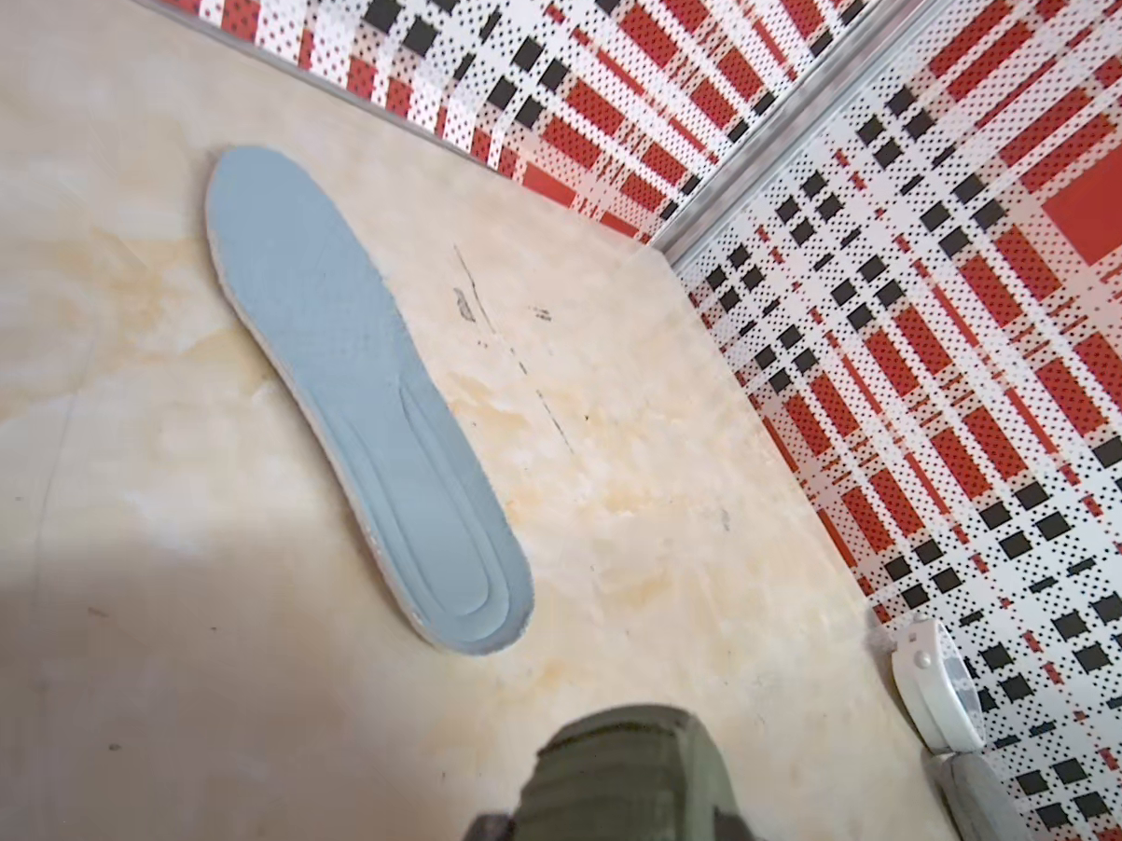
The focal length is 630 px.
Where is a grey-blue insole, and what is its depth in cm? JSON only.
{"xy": [299, 277], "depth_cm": 26.8}
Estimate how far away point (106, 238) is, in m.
0.22
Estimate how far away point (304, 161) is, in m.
0.32
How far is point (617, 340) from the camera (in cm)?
49.2
